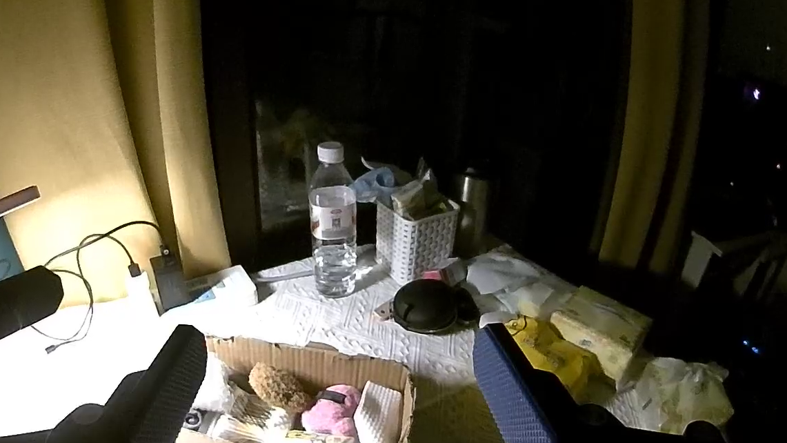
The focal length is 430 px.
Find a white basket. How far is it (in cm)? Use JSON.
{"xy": [408, 245], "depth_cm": 60.3}
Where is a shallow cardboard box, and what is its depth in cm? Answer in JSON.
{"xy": [316, 364], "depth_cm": 43.3}
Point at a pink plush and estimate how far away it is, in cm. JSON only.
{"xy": [332, 417], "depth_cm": 36.7}
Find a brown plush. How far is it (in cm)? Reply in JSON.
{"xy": [270, 383], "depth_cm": 38.3}
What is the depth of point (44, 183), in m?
0.43
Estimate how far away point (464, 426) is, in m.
0.41
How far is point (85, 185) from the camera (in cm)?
44.8
